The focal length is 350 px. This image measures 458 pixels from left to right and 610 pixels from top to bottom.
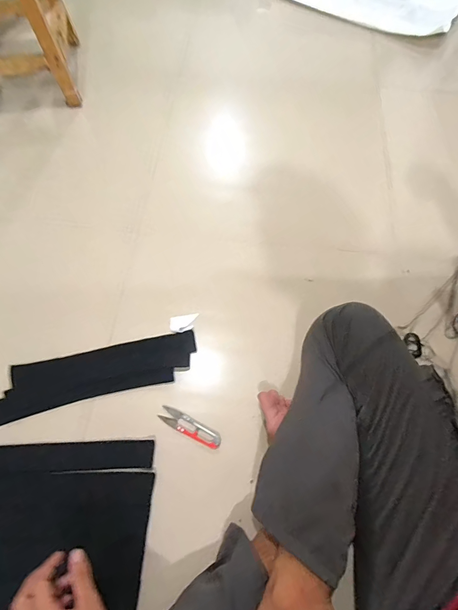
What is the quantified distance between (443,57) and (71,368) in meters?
1.407

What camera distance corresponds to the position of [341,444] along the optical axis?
47.5 cm

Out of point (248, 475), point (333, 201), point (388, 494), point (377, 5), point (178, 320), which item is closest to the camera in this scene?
point (388, 494)

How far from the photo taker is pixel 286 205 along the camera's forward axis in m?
0.863

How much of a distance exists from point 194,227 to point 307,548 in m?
0.676

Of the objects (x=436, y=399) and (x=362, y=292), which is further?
(x=362, y=292)

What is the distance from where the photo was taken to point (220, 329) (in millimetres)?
704

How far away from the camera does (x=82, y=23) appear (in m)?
1.106

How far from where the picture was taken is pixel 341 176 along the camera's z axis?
861 millimetres

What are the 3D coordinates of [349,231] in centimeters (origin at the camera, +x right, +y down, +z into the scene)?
(28.2, -17.2, 81.3)

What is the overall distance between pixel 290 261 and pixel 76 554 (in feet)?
2.123

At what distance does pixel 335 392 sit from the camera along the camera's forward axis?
1.614 ft

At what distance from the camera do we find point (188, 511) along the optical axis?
0.549 metres

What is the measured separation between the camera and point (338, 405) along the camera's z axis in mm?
487

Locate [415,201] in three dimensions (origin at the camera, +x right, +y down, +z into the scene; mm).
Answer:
(444, -248, 827)

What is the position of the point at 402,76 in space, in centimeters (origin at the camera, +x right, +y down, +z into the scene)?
(56.9, -75.0, 113.9)

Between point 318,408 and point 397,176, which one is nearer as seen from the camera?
point 318,408

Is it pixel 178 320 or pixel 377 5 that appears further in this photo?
pixel 377 5

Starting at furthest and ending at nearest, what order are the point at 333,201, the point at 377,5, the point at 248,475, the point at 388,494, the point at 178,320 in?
the point at 377,5, the point at 333,201, the point at 178,320, the point at 248,475, the point at 388,494

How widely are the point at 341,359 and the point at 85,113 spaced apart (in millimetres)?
978

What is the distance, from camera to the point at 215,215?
871mm

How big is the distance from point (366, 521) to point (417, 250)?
570 millimetres

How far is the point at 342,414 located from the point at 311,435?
5.4 cm
